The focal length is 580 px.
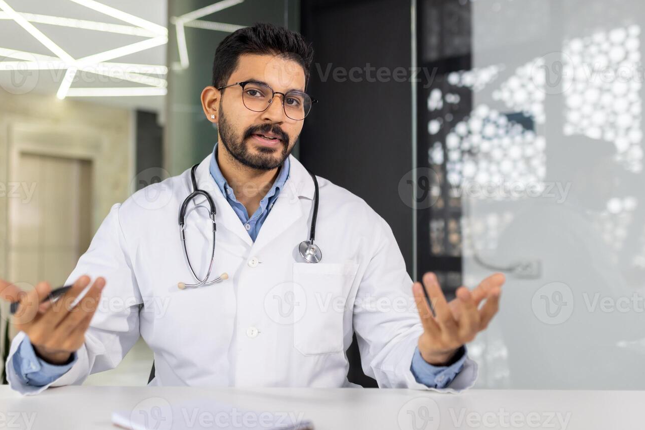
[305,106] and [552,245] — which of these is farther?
[552,245]

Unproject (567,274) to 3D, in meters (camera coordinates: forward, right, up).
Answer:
(2.50, 1.05, -0.26)

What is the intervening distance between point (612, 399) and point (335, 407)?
572mm

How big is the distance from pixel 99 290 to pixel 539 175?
6.67ft

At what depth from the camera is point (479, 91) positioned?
271cm

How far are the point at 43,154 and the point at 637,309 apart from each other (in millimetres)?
3867

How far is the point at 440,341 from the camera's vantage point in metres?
1.19

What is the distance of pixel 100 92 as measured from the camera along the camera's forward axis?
272 cm

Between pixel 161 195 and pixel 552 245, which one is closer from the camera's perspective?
pixel 161 195

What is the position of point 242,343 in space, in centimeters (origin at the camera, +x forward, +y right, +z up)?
(148, -20, -32)

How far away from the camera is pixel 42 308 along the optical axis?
1.08 metres

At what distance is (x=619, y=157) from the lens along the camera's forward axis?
7.94 ft

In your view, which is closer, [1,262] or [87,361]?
[87,361]

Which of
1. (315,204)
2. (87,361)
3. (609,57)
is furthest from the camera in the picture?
(609,57)

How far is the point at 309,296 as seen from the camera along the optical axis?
1.54 m

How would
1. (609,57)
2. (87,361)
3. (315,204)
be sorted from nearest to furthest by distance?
(87,361)
(315,204)
(609,57)

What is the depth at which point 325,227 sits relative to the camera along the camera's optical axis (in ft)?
5.49

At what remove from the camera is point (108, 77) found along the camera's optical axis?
2.69 m

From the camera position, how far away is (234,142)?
68.3 inches

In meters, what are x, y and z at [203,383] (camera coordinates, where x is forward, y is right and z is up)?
(1.50, -0.30, -0.43)

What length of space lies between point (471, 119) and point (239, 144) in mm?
1396

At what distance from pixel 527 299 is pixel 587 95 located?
92 centimetres

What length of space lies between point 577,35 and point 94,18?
2.16 metres
